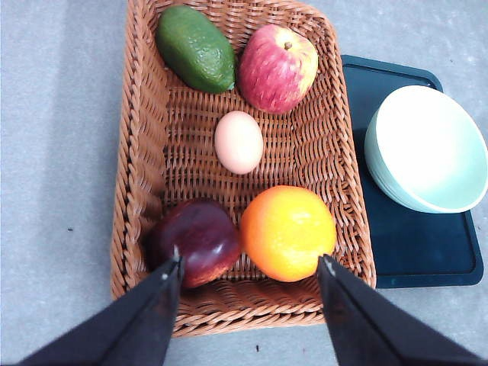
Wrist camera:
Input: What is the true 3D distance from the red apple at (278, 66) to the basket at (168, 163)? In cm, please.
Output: 12.7 centimeters.
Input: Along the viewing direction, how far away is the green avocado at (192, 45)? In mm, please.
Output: 295 millimeters.
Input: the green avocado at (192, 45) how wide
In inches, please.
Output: 2.1 inches.
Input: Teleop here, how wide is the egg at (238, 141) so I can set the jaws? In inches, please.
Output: 1.7 inches.
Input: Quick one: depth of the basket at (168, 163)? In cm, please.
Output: 30.7 centimeters.
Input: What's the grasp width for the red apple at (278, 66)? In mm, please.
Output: 67 millimeters.
